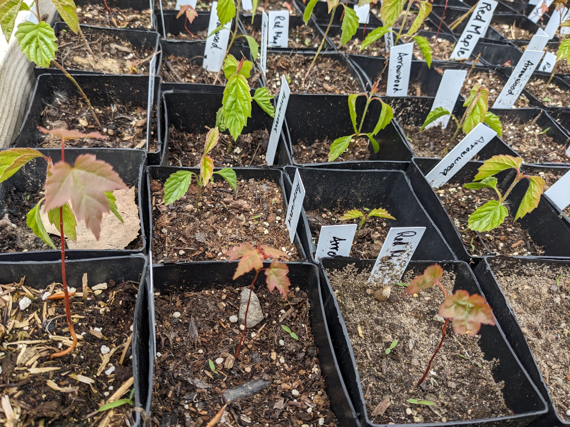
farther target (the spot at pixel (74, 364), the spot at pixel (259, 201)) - The spot at pixel (259, 201).
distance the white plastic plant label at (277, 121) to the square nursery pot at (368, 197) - 8.0 centimetres.
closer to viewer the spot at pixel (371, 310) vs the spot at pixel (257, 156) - The spot at pixel (371, 310).
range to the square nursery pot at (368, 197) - 34.3 centimetres.
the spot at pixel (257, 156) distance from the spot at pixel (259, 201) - 6.1 centimetres.
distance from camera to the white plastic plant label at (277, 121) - 32.9 centimetres.
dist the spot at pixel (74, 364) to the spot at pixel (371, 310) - 15.2 centimetres.
